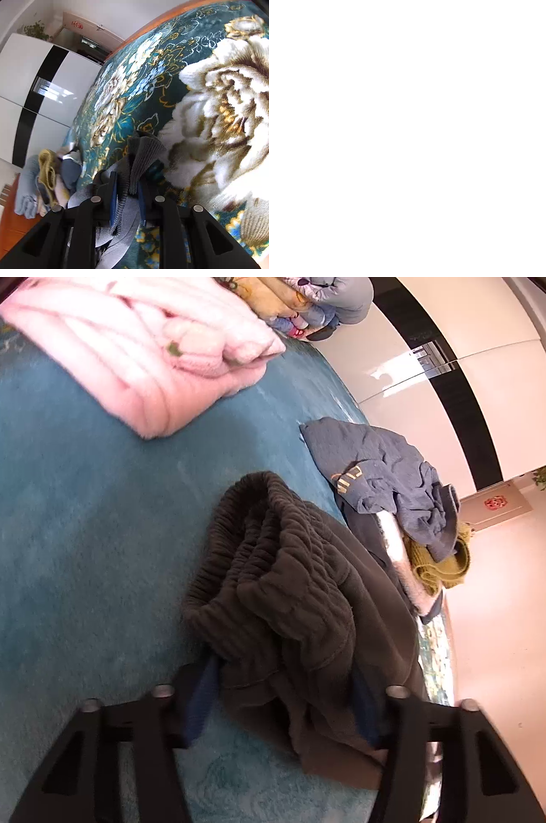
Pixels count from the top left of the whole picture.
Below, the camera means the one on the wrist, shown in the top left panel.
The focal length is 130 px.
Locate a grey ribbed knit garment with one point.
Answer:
(142, 151)

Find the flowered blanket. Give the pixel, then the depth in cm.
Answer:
[229, 103], 10.8 cm

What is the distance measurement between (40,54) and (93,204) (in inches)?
81.50

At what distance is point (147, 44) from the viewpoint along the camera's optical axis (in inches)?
15.05

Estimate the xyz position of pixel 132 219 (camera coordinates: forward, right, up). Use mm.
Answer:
(116, -1, -92)

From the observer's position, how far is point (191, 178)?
0.389ft

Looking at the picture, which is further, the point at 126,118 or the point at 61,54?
the point at 61,54

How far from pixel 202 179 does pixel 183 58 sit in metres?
0.202

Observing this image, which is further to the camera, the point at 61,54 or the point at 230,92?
the point at 61,54

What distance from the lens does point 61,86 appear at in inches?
58.69

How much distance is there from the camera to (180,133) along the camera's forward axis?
0.151 meters

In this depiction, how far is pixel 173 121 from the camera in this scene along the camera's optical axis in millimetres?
166

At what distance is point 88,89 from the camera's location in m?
1.670

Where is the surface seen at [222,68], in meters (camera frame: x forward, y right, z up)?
(0.123, 0.119, 0.090)

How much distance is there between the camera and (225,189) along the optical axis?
0.087m

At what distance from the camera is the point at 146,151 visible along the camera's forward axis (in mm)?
120

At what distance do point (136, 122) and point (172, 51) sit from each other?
0.182 metres

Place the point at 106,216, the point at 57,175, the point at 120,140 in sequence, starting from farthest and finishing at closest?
the point at 57,175 > the point at 120,140 > the point at 106,216

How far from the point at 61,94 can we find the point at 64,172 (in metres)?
1.529
